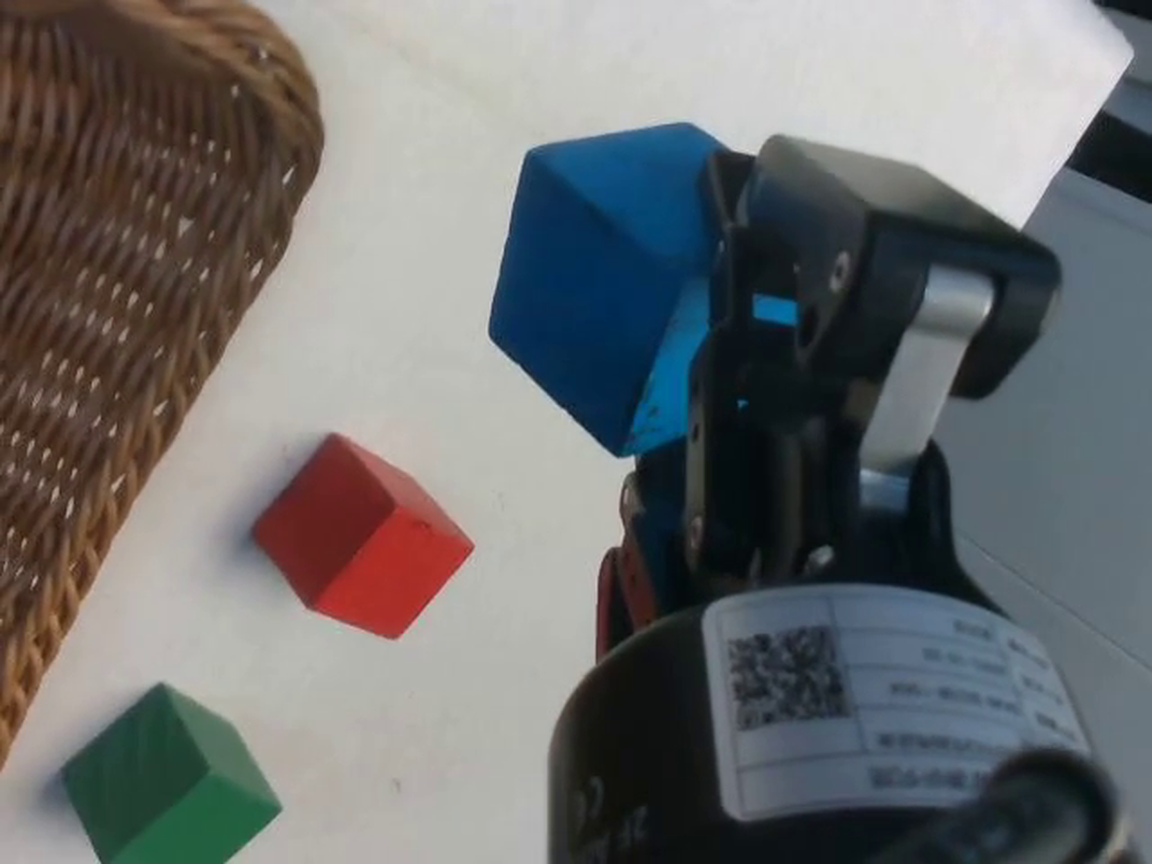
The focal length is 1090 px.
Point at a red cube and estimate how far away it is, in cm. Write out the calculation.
Pixel: (366, 548)
Edges: (291, 484), (430, 601)
Apparent size = sqrt((430 - 291)^2 + (601 - 484)^2) = 182 px
Actual size: about 6.7 cm
Distance = focal length * actual size / apparent size = 1090 * 6.7 / 182 = 40.1 cm
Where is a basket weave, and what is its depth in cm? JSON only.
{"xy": [162, 134], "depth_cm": 27.8}
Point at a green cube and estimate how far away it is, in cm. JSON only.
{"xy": [170, 787], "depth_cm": 39.8}
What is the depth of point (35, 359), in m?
0.296
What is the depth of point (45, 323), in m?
0.295
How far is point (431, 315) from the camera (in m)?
0.404
